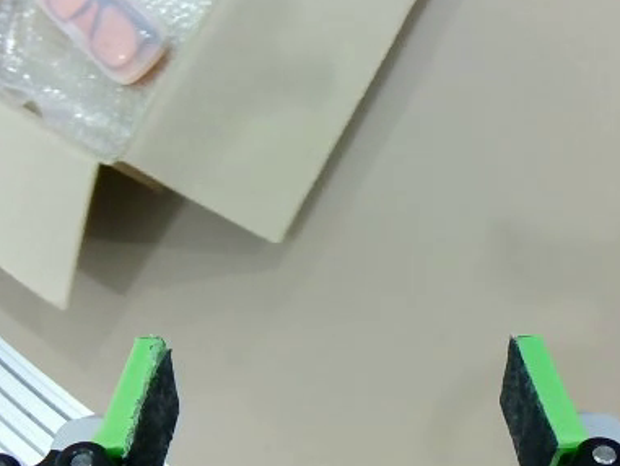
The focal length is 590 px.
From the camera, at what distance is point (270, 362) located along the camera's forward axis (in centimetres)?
43.7

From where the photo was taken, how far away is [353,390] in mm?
427

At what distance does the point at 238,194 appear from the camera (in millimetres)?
388

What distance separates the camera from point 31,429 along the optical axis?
46.3 centimetres

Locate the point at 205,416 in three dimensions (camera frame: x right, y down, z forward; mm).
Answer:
(-83, 141, 439)

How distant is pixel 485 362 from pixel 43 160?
1.134 ft

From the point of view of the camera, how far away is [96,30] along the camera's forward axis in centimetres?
45.6

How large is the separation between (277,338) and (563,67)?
12.32 inches

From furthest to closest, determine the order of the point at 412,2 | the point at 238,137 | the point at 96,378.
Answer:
the point at 96,378 > the point at 412,2 > the point at 238,137

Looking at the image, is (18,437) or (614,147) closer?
(614,147)

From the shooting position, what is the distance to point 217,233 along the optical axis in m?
0.453

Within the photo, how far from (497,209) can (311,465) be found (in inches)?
9.46

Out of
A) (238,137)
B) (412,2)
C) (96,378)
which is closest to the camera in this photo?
(238,137)

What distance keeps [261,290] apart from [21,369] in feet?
0.759

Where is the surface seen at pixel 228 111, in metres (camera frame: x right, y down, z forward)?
(-0.053, -0.077, 0.373)

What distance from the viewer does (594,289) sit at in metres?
0.412

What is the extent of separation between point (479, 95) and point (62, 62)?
0.352m

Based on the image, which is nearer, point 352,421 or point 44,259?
point 44,259

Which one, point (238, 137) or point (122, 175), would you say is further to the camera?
point (122, 175)

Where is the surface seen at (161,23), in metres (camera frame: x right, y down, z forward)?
(-0.130, -0.176, 0.472)

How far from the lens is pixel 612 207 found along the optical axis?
1.367 ft

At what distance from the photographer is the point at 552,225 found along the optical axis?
422mm

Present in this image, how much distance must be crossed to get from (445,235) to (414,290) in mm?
47
